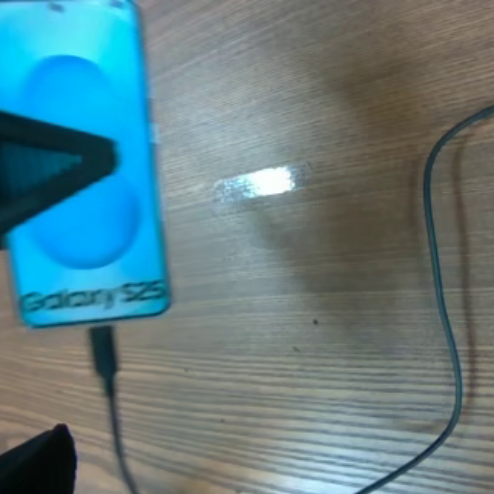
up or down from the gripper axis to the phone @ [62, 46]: up
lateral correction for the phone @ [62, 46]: 11.1 centimeters left
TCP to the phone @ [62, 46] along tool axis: 16.4 centimeters
